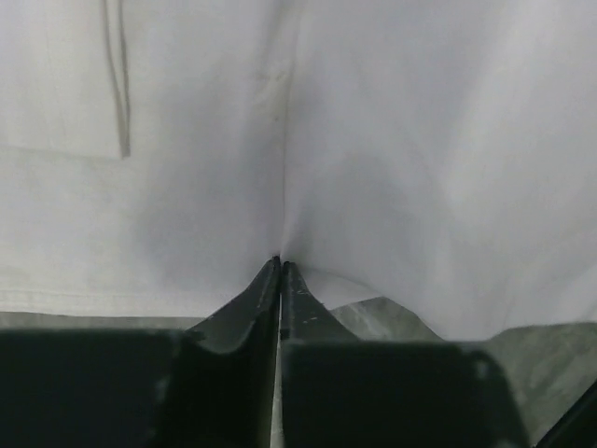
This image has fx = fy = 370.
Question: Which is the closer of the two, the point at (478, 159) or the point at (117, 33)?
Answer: point at (117, 33)

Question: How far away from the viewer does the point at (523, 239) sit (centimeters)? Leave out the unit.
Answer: 15.2

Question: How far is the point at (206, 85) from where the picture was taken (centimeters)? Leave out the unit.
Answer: 12.5

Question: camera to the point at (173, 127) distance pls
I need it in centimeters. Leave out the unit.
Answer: 13.0

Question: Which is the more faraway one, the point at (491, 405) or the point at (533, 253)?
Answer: point at (533, 253)

